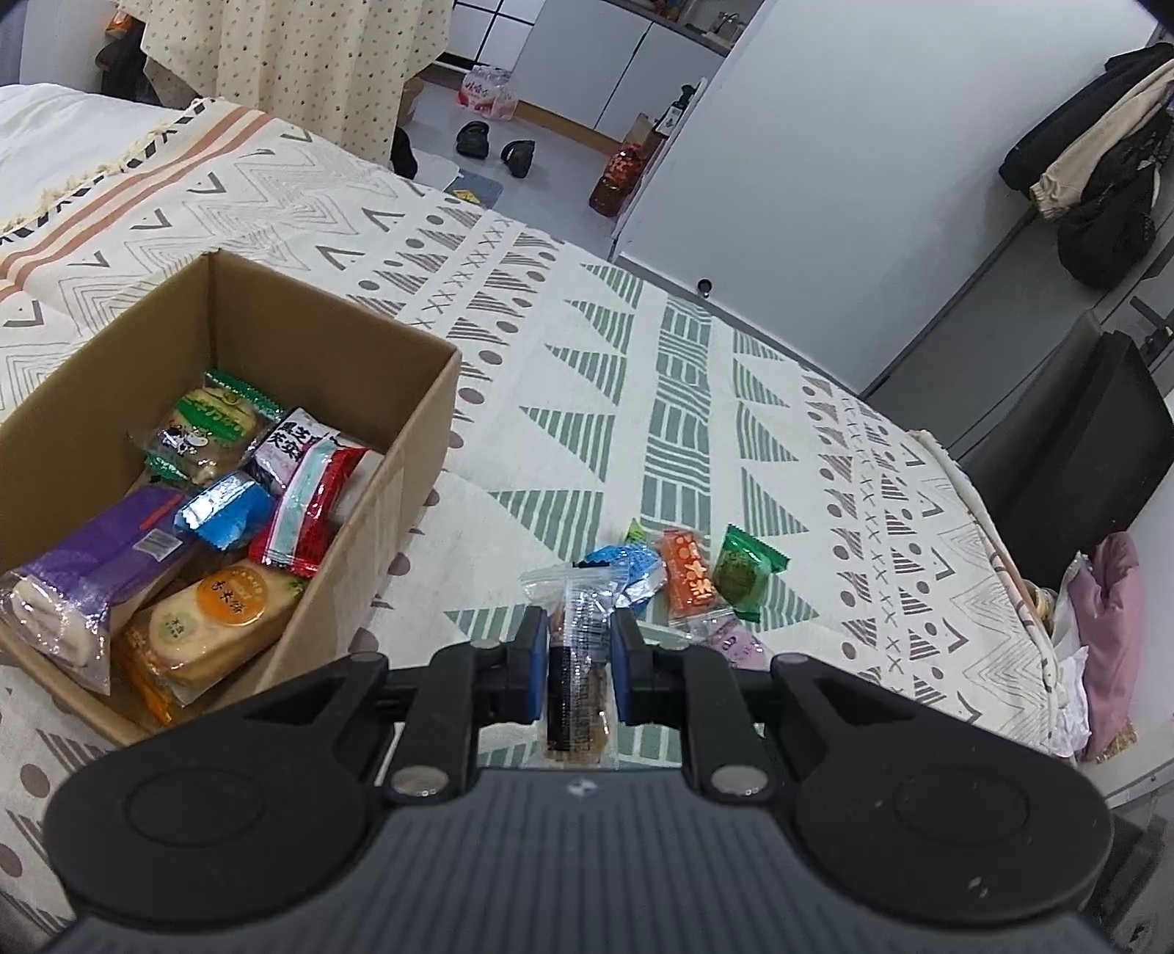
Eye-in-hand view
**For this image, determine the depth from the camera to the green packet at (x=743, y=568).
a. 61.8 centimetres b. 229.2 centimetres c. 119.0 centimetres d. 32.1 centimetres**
d

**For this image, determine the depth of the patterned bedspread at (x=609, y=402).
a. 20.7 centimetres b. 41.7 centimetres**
b

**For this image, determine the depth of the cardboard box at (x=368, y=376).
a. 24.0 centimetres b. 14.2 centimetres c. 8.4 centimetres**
a

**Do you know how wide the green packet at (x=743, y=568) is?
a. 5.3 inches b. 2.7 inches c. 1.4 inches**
c

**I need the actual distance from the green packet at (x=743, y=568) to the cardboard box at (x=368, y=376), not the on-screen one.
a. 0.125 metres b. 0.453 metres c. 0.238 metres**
c

